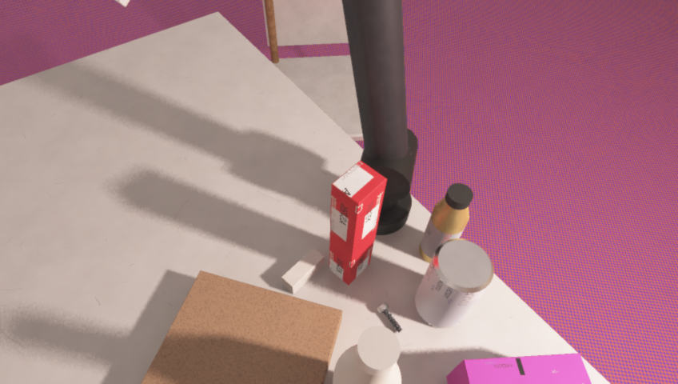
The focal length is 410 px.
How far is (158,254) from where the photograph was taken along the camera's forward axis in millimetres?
580

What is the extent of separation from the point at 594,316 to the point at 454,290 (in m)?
1.322

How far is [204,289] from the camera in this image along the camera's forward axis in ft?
1.686

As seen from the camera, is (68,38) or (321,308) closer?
(321,308)

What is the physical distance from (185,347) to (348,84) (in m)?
1.142

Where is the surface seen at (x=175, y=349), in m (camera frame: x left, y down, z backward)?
(0.186, 0.179, -0.470)

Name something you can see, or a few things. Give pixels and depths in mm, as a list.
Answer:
- box (354, 220): 431 mm
- bolt (389, 316): 527 mm
- block (303, 270): 547 mm
- bottle (446, 219): 501 mm

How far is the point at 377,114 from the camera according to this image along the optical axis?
0.449m

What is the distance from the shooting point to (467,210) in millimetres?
497

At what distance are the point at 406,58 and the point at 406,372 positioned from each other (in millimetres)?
2067

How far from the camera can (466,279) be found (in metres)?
0.440

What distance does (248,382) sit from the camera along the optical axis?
1.484 ft

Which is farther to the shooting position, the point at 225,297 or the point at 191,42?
the point at 191,42

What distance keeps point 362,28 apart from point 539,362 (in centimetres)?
38.4

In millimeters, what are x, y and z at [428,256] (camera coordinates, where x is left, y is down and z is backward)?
(-124, 90, -575)

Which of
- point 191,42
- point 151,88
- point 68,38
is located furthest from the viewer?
point 68,38

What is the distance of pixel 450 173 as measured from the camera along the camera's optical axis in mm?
1821

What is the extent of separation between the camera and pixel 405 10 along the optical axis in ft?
8.545
